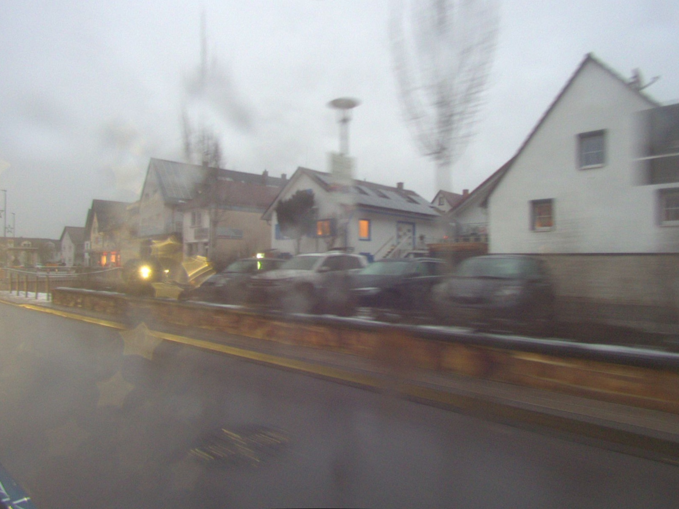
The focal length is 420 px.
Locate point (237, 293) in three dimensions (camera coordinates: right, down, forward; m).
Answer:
(-2.11, 0.79, 8.71)

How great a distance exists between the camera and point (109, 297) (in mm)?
10765

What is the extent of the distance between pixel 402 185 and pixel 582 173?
68.6 ft

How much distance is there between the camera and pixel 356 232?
92.0 ft

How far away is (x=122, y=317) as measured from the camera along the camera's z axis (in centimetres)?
1017

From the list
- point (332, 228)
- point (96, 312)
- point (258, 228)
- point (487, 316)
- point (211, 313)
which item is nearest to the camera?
point (487, 316)

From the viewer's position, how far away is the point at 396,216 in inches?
1180

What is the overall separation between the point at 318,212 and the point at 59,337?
2143 centimetres

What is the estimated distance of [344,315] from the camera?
6749mm

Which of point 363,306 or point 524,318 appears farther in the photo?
point 363,306

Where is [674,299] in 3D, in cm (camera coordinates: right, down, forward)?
(337, 44, 440)

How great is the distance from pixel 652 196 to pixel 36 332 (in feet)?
63.6

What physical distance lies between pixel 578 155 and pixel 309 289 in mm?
15071

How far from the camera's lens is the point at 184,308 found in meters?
8.47

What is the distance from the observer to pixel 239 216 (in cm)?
3911

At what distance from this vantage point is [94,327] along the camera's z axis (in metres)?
9.61

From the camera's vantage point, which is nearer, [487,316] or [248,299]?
[487,316]

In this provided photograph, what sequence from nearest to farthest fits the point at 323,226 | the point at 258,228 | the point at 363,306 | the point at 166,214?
1. the point at 363,306
2. the point at 323,226
3. the point at 258,228
4. the point at 166,214

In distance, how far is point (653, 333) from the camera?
15.0ft

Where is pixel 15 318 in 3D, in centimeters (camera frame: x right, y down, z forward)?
(-872, 169, 1106)

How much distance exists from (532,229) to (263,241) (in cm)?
2731

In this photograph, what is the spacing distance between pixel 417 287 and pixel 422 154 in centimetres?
193

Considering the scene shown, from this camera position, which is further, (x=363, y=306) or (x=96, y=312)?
(x=96, y=312)
